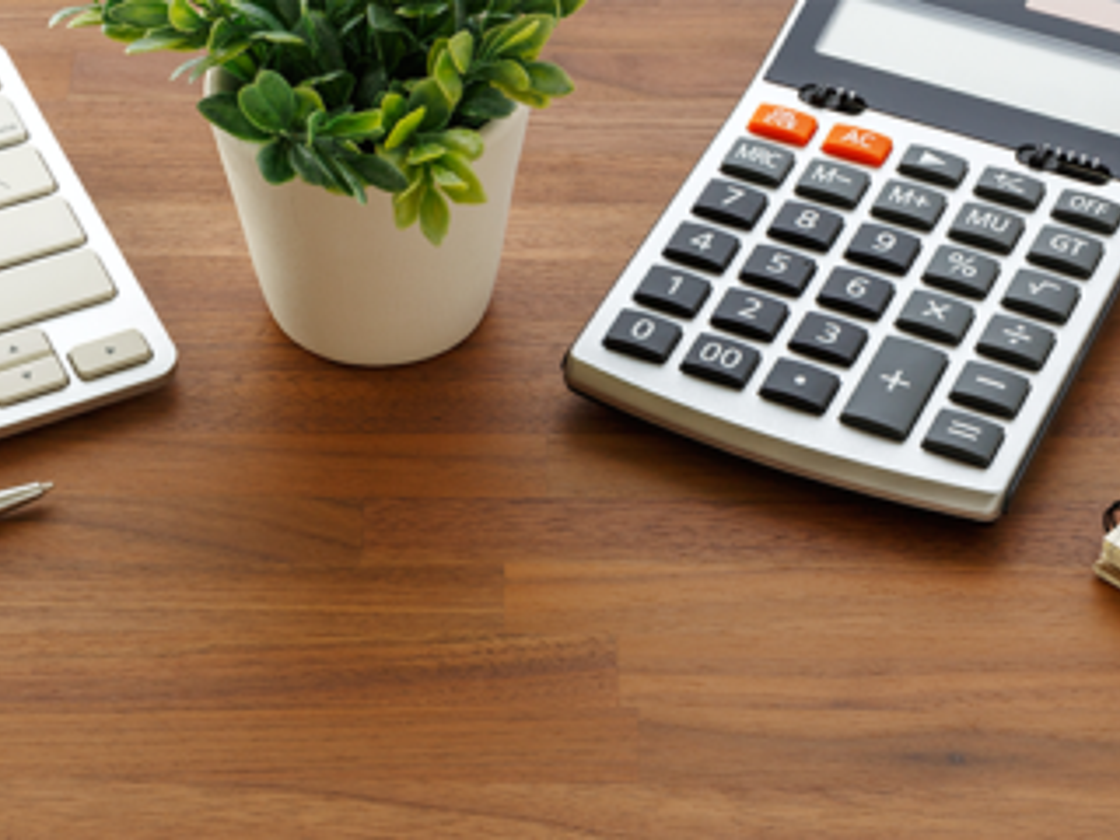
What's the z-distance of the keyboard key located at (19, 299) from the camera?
50.1 cm.
